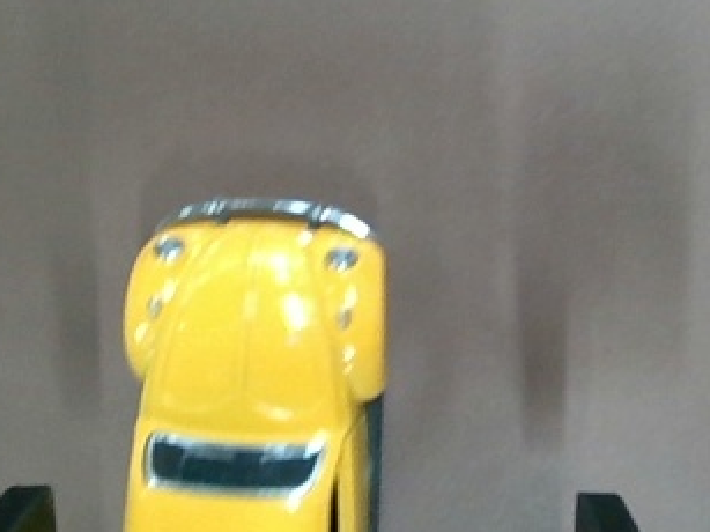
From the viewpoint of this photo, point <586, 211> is 17 centimeters away.
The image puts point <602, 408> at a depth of 17 centimeters.
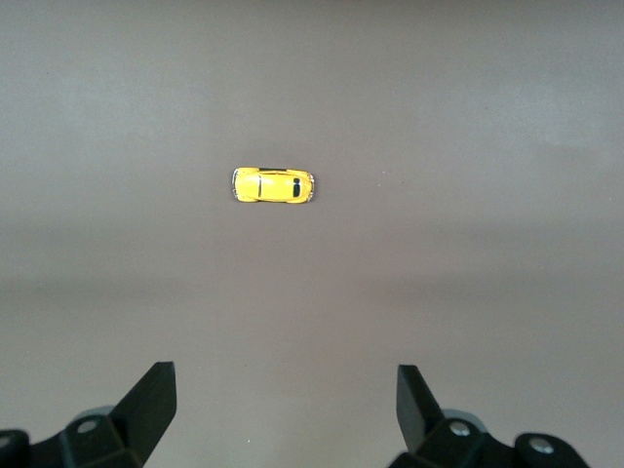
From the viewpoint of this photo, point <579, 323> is 59 centimeters away.
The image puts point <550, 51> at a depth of 50 centimeters.
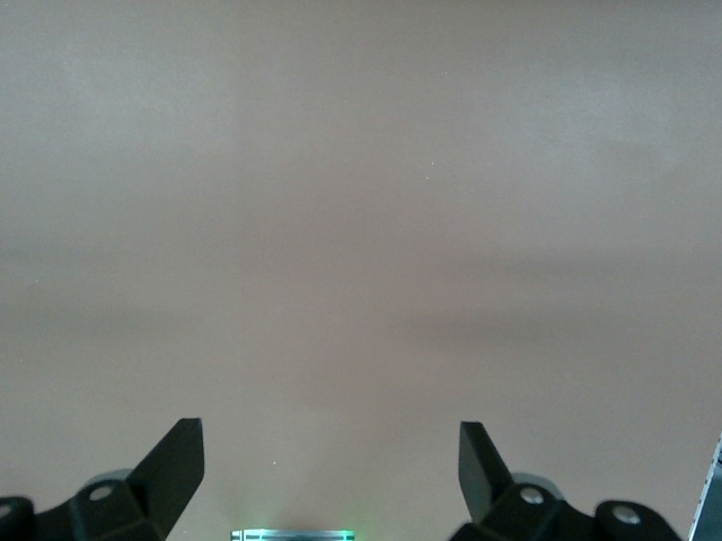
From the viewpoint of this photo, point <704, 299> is 63 centimeters away.
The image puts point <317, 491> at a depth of 68 centimeters.
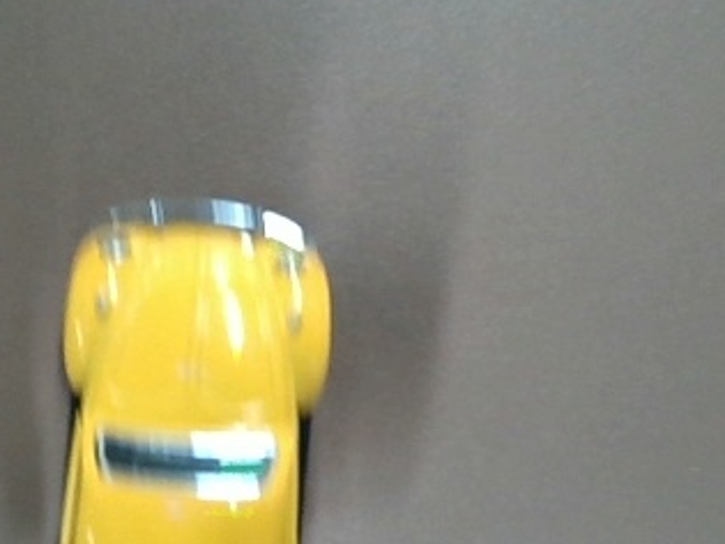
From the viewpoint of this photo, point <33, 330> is 16 centimeters away.
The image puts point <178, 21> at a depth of 16 centimeters.
